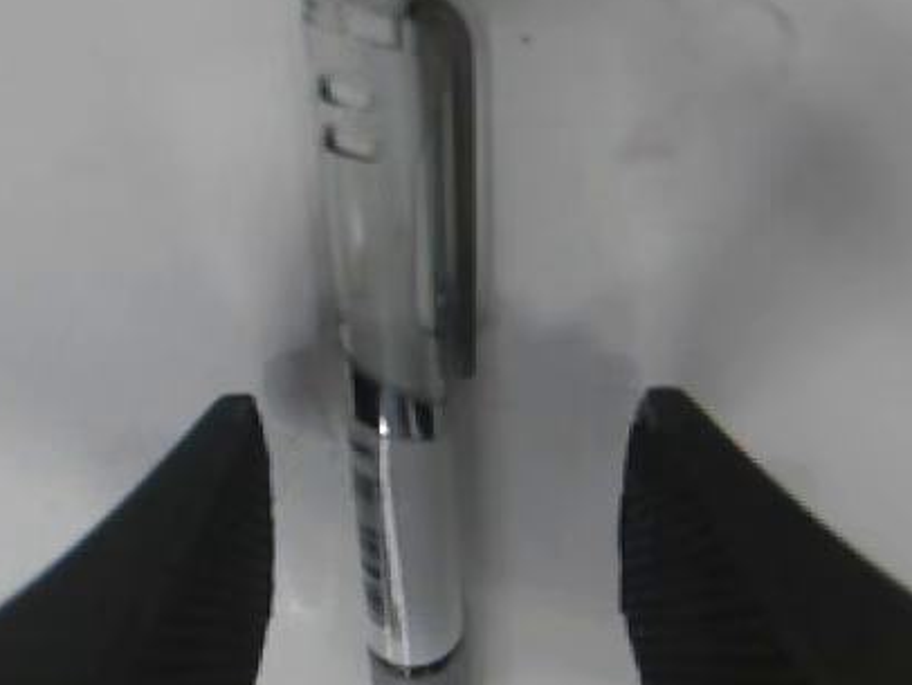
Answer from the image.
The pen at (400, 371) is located 0.011 m from the end effector's fingertips.
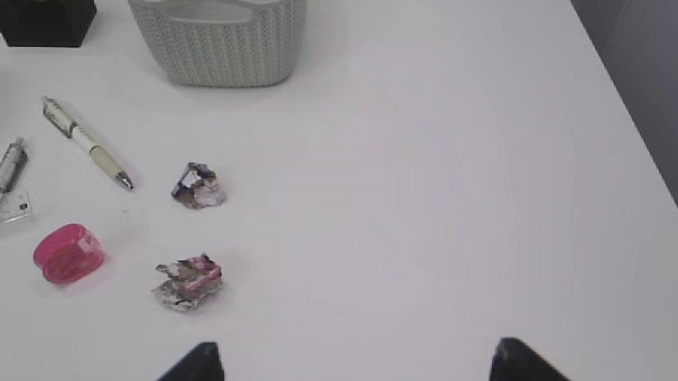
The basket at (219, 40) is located 0.421 m from the end effector's fingertips.
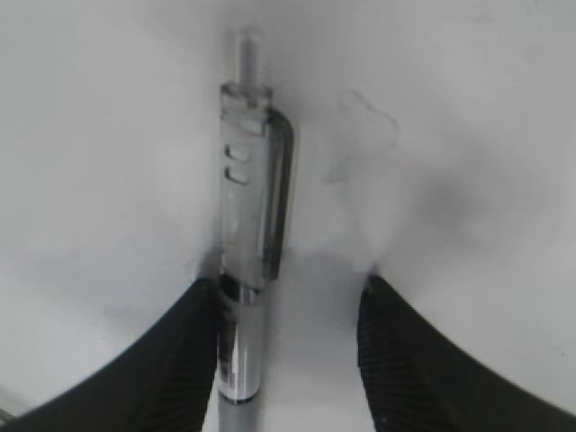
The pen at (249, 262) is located 0.021 m from the end effector's fingertips.
